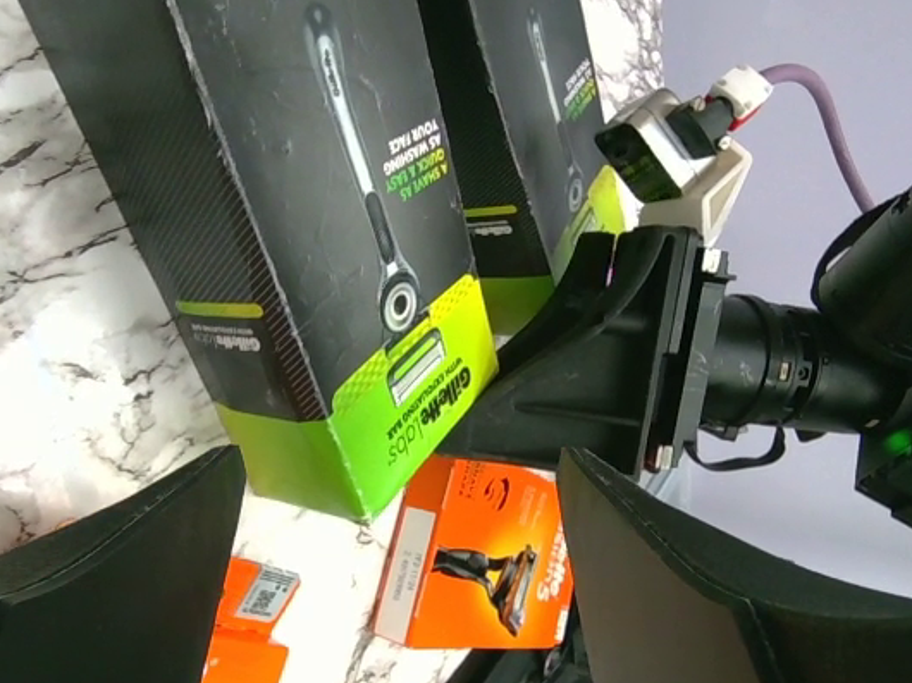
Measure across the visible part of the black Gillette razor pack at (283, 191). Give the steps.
Real size ≈ 10.8 cm
Opposite edges: (144, 258), (441, 116)
Size in the image = √((441 − 144)² + (258 − 116)²) = 329 px
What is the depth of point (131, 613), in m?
0.095
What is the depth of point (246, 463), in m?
0.237
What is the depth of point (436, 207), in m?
0.234
